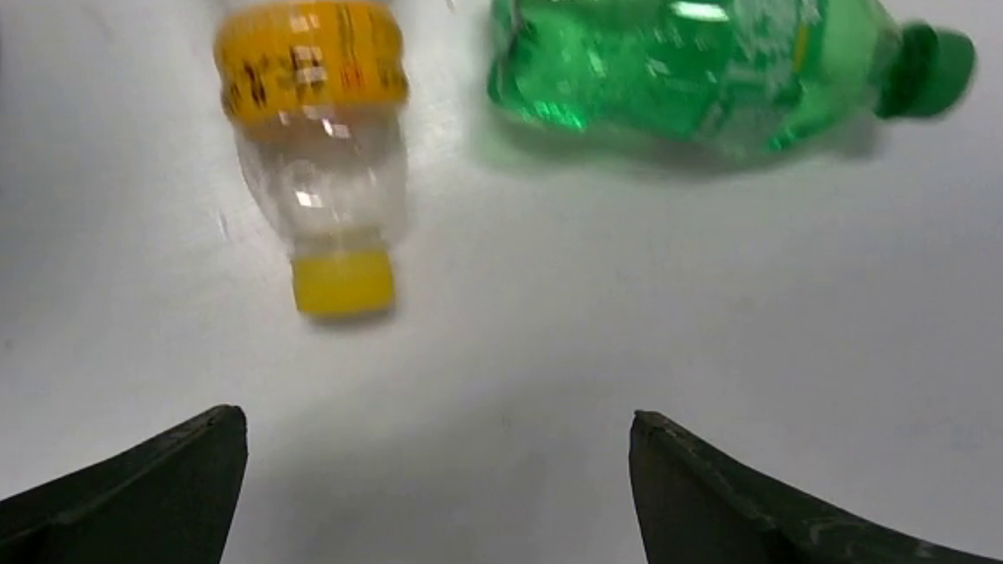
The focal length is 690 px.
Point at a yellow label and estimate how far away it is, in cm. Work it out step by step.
Location: (315, 53)
Opposite edges: (219, 72), (401, 43)
Size in the image = sqrt((401 - 219)**2 + (72 - 43)**2) = 184 px
Physical size ~ 5.3 cm
Depth = focal length * physical size / size in the image = 690 * 5.3 / 184 = 19.9 cm
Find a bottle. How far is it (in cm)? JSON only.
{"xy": [731, 48], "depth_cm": 20.1}
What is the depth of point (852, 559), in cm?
7.0
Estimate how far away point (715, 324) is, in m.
0.265
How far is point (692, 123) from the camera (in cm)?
22.0
